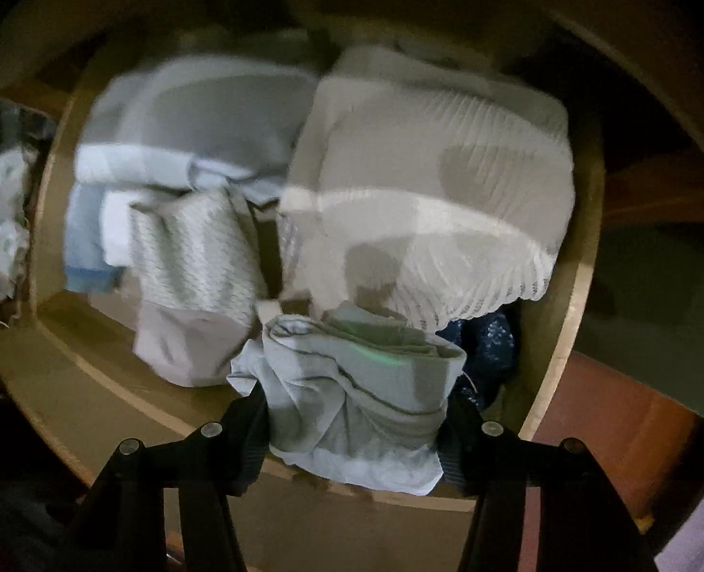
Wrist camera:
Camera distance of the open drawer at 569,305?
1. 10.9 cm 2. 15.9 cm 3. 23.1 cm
1
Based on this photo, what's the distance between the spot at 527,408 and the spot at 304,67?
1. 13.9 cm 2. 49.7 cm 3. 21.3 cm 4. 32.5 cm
3
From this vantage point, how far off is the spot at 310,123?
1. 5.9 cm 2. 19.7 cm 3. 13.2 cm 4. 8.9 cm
3
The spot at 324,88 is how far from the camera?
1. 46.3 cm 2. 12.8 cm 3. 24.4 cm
2
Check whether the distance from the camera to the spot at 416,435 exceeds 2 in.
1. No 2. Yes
2
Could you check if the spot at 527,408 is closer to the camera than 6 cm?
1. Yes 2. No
2
